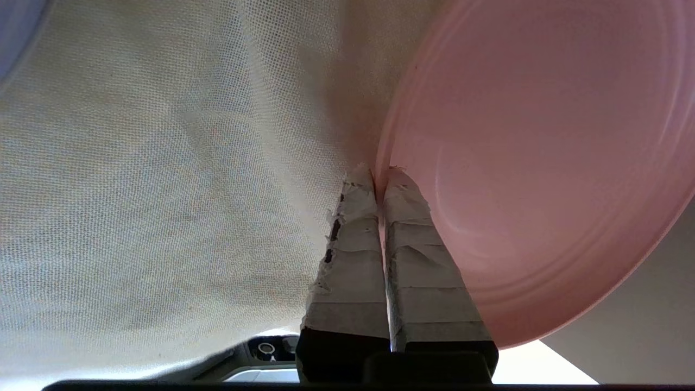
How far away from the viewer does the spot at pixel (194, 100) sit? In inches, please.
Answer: 4.5
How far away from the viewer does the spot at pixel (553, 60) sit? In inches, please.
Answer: 6.6
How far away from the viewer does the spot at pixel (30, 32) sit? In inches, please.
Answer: 3.5
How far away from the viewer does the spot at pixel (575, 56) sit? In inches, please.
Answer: 6.8
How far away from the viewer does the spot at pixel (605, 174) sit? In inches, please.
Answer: 8.4
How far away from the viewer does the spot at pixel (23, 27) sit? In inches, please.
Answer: 3.4
